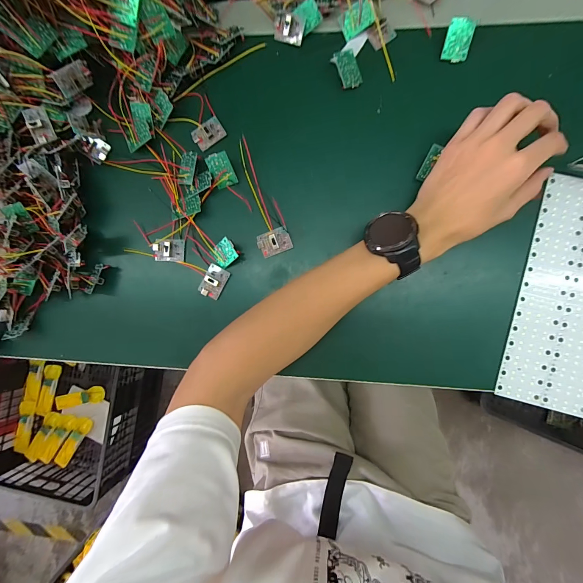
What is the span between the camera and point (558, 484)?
3.323ft

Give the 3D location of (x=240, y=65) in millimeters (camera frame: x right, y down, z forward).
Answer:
(-61, -267, 359)

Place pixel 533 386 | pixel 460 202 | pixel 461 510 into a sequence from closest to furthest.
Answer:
pixel 460 202, pixel 533 386, pixel 461 510

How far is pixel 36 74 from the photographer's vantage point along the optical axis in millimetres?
342

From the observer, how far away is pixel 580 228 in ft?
1.04

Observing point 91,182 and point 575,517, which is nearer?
point 91,182

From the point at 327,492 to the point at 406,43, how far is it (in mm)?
568

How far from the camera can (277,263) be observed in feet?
1.14

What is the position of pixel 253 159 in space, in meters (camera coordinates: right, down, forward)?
(-0.044, -0.150, 0.346)

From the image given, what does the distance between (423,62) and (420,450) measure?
0.49 m

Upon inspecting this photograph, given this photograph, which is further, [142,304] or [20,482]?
[20,482]

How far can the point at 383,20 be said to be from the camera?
0.34 meters

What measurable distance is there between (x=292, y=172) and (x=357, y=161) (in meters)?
0.07

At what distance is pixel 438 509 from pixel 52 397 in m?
1.18

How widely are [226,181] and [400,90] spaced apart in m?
0.22

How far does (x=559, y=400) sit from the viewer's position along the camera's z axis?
1.030ft

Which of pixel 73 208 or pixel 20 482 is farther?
pixel 20 482

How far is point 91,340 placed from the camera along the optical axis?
1.269 ft

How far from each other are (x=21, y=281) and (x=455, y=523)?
64.3 cm

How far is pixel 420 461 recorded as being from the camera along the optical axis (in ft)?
1.38

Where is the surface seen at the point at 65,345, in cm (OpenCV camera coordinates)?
(-28.9, 6.9, 38.8)

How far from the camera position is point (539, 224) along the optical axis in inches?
12.60

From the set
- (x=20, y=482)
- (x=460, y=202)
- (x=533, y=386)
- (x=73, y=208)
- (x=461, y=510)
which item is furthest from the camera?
(x=20, y=482)
